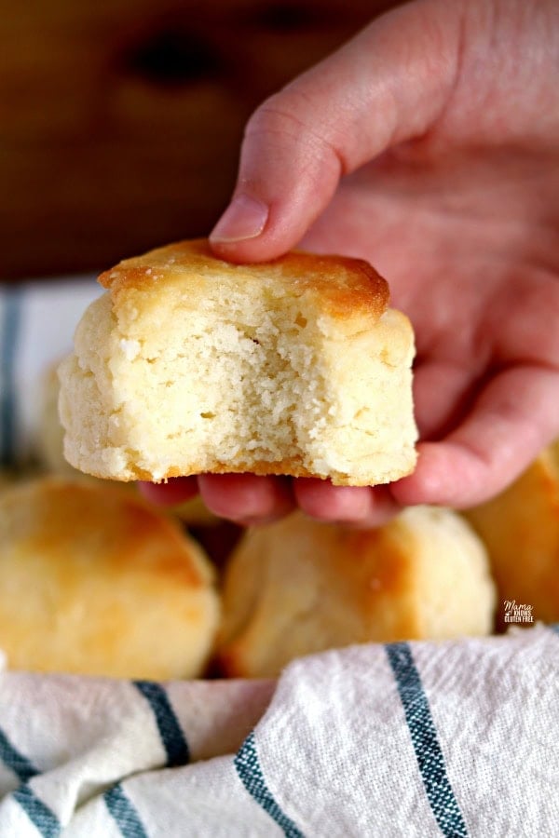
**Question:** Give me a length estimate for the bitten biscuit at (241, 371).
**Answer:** ~0.063m

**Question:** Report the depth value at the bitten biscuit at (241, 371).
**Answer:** ~0.267m

